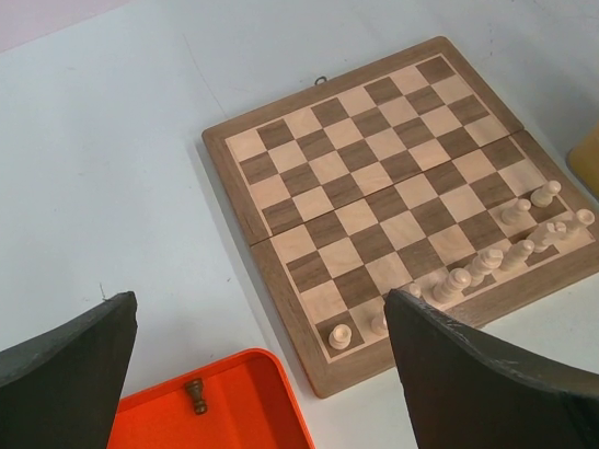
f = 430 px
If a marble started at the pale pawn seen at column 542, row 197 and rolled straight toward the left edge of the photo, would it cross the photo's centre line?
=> yes
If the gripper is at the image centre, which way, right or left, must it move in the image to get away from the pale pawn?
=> left
